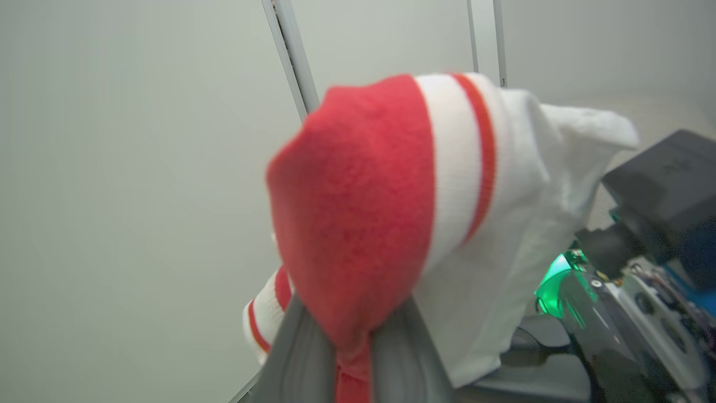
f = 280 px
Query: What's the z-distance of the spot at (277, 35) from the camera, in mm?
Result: 616 millimetres.
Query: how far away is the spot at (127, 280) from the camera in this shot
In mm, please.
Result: 459 millimetres.
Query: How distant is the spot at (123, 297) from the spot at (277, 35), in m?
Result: 0.608 metres.
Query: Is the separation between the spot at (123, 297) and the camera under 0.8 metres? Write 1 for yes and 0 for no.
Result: 1
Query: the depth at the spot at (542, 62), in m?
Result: 1.216 metres.
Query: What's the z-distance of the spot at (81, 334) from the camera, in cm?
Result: 41.6 centimetres.
